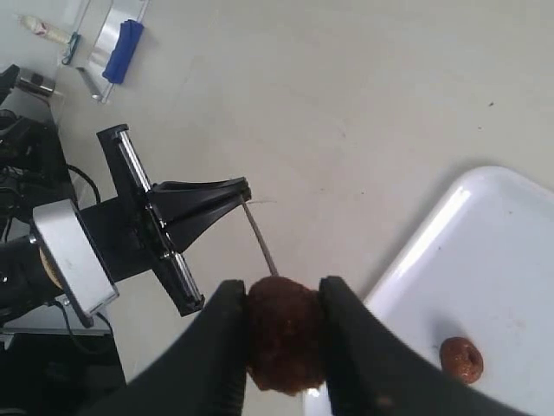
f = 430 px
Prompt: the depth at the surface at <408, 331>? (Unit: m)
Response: 0.324 metres

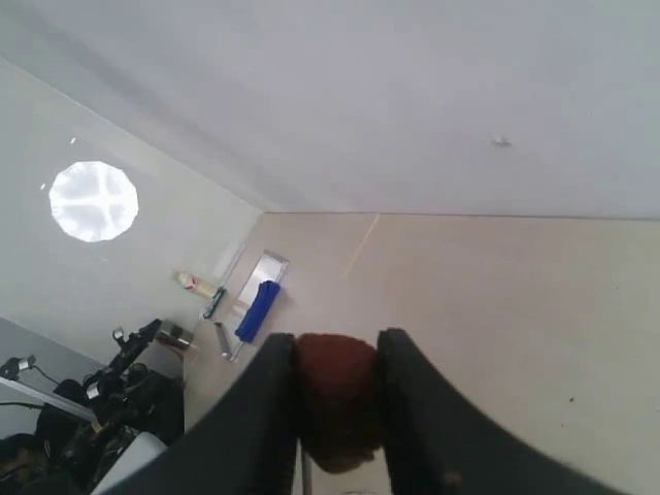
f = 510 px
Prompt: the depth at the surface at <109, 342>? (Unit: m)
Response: 2.011 metres

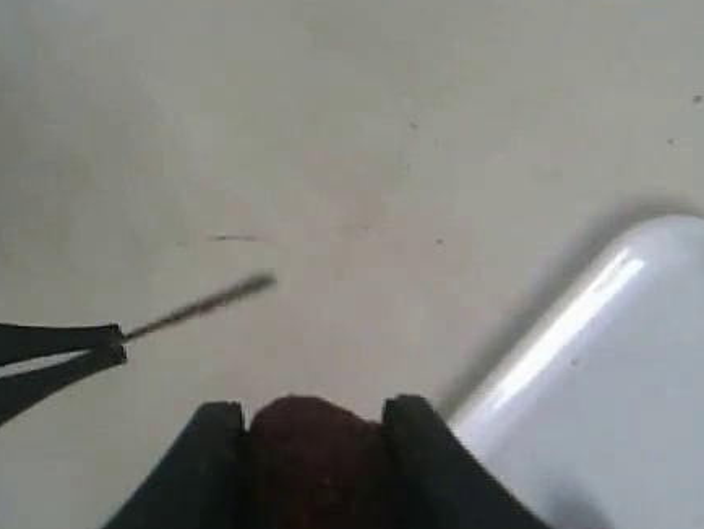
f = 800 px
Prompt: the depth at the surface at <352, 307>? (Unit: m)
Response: 0.424 metres

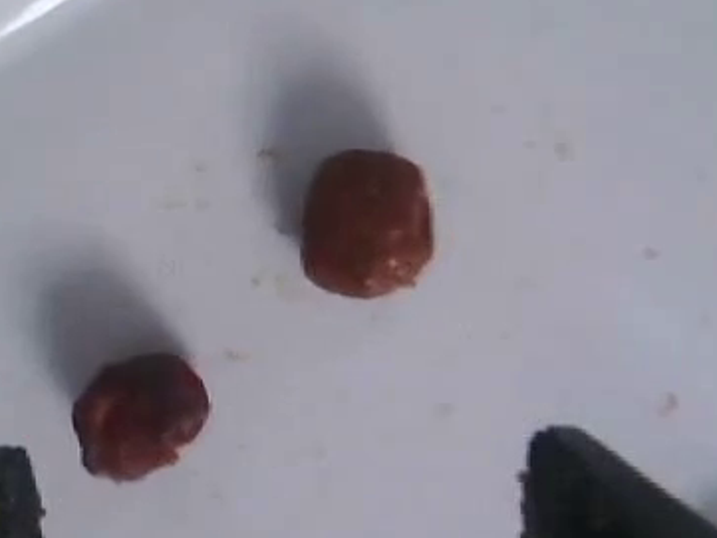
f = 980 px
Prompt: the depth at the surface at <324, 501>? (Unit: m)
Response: 0.216 metres

